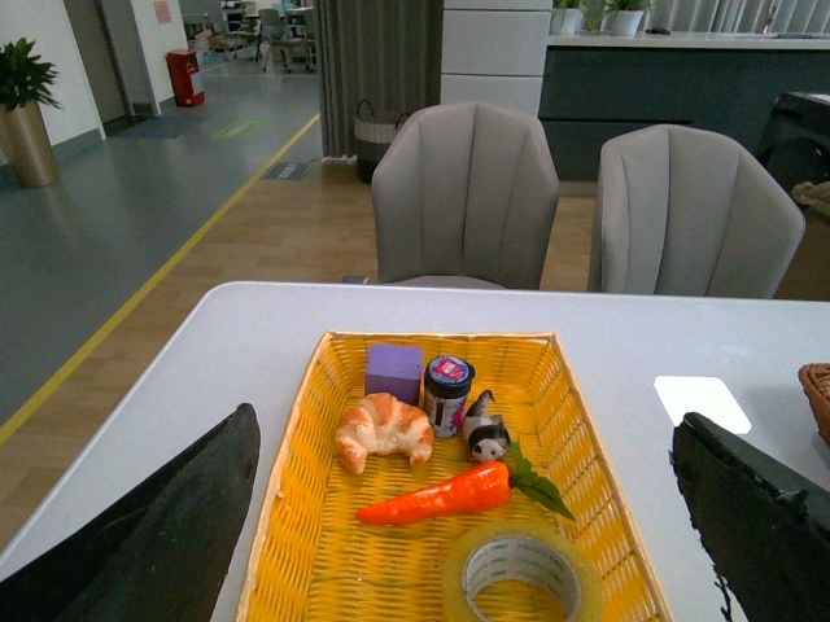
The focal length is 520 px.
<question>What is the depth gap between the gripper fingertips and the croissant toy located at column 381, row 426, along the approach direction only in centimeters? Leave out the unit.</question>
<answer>31.0</answer>
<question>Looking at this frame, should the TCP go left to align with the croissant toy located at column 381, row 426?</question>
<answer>Yes.</answer>
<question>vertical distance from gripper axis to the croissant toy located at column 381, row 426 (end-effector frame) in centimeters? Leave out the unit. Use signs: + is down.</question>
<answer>27.8</answer>
